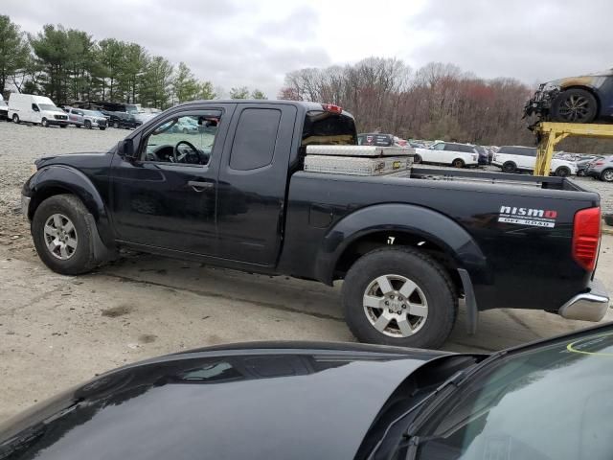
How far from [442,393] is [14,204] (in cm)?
854

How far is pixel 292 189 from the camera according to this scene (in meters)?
4.11

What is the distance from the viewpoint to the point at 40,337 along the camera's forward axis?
3811 millimetres

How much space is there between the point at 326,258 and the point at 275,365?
2100 millimetres

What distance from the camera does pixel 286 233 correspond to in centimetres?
417

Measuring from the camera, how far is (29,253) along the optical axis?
234 inches

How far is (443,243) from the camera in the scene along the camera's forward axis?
142 inches

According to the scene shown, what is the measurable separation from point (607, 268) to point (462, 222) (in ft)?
15.4

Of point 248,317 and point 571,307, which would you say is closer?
point 571,307

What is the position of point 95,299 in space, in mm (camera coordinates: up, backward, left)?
(-660, -4676, 2007)

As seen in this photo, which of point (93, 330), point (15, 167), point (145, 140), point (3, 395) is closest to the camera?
point (3, 395)

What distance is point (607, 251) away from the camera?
26.6 ft

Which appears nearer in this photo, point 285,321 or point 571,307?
point 571,307

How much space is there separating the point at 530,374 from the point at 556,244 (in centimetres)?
193

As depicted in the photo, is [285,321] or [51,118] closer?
[285,321]

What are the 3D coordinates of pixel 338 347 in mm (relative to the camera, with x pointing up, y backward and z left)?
(-527, -2209, -144)

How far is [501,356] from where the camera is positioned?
6.35 feet

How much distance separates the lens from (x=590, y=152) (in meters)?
70.9

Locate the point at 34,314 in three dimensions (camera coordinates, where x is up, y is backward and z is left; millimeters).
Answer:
(-726, -4211, 2324)

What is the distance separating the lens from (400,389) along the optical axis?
5.71 feet

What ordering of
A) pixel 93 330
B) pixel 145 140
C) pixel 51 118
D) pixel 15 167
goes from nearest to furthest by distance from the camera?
1. pixel 93 330
2. pixel 145 140
3. pixel 15 167
4. pixel 51 118

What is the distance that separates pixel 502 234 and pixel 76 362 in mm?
3146

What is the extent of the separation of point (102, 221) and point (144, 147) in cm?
87
